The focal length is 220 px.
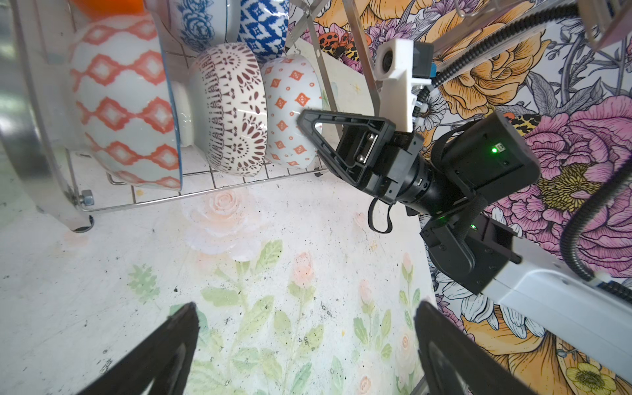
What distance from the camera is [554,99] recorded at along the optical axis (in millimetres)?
505

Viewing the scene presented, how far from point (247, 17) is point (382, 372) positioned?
0.552 metres

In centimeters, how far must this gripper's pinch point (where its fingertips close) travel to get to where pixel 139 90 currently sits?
13.7

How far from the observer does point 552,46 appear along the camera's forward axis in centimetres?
50.6

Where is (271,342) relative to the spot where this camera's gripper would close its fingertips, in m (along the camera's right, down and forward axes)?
(-0.046, 0.133, 0.192)

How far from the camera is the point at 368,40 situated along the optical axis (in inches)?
20.97

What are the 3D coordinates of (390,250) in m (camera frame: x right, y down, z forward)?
(0.192, 0.130, 0.514)

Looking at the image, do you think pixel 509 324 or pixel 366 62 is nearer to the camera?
pixel 366 62

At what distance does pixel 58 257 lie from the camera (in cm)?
18.4

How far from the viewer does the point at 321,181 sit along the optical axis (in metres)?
0.410

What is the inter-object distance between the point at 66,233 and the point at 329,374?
35.8 centimetres

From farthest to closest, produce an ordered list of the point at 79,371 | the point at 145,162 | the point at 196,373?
the point at 196,373, the point at 79,371, the point at 145,162

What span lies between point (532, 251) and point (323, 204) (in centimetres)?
27.0

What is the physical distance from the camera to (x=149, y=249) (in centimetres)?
22.5

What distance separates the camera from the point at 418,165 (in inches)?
8.81

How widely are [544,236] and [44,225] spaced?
84.2 cm

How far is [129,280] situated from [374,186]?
0.246 metres

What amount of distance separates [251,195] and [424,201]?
0.218 meters

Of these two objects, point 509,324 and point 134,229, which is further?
point 509,324

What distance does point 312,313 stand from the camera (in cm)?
33.6

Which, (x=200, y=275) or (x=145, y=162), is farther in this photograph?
(x=200, y=275)

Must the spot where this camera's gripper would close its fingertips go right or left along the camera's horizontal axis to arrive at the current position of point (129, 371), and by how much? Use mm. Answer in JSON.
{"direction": "left", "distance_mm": 48}

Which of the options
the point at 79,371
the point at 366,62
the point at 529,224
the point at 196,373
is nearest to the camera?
the point at 79,371

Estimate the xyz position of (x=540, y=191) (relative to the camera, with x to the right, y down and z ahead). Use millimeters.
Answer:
(548, 3, 521)

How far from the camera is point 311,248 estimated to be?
362 mm

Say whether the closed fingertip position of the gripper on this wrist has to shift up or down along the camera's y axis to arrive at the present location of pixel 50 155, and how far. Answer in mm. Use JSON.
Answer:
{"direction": "up", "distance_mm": 66}

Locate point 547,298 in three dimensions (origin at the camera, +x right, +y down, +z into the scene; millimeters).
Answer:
(221, 93, 204)
